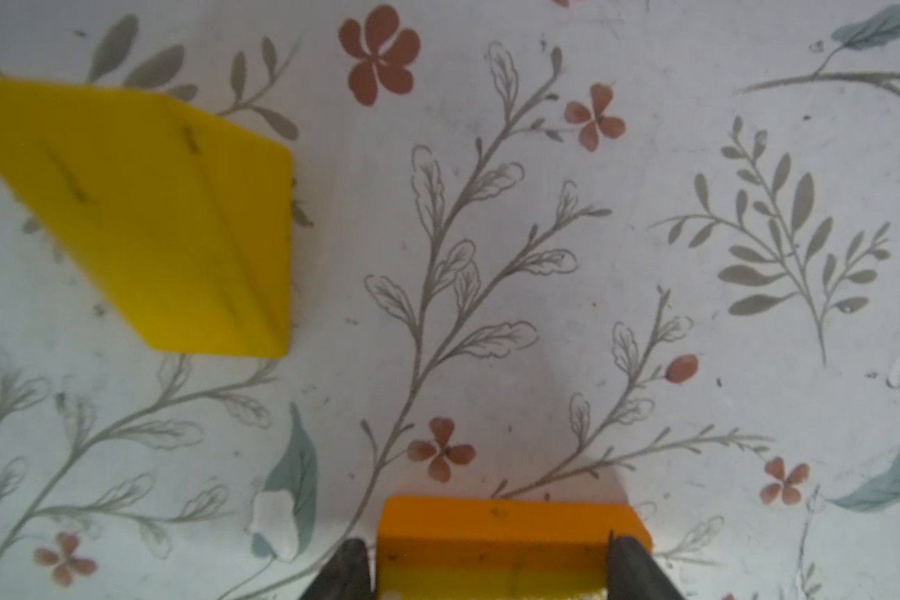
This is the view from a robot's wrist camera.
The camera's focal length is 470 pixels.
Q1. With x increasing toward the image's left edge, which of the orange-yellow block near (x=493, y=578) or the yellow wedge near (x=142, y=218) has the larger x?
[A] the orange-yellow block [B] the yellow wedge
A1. [B]

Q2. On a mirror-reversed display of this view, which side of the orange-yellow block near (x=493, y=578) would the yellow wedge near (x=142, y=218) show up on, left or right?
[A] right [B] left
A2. [A]

